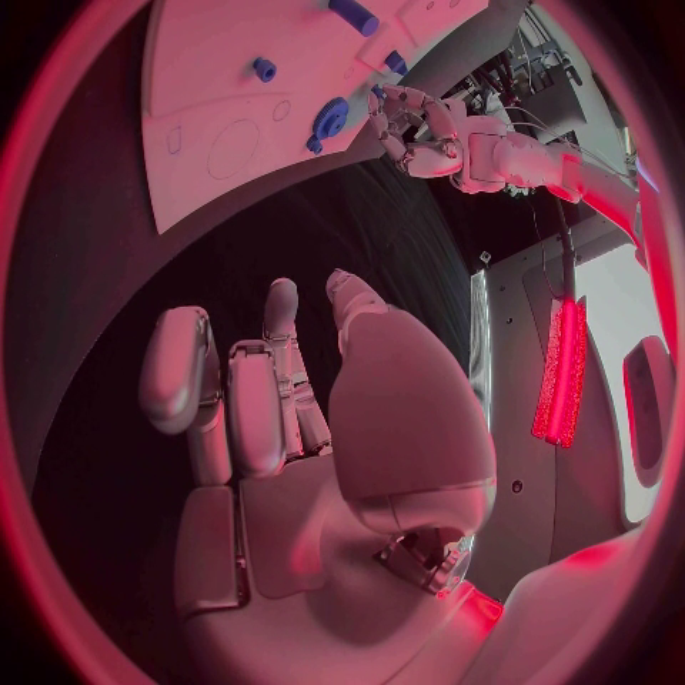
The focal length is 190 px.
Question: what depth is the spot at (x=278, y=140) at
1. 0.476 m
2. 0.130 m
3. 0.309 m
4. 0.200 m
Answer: 4

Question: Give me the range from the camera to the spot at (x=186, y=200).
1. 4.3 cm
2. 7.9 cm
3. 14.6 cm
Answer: 3

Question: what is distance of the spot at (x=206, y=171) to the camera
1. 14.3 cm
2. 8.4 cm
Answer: 1

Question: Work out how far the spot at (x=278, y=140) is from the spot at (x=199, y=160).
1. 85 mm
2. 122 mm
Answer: 2

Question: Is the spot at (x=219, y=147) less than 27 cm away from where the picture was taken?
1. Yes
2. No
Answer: 1

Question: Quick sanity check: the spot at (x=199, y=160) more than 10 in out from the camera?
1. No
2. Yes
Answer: 1

